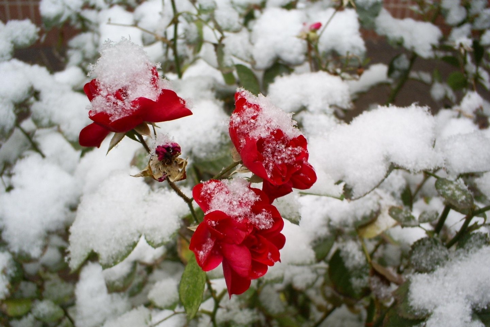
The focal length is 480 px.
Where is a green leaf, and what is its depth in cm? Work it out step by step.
Position in the image: (192, 287)
Edge pixels: (190, 318), (194, 257)
Size in pixels = sqrt((194 - 190)**2 + (318 - 257)**2) = 61 px
Real size ~ 3.3 cm
Depth = focal length * real size / size in pixels = 480 * 3.3 / 61 = 26.0 cm
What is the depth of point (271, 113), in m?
0.23
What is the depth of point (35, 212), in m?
0.34
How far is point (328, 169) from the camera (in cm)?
28.4
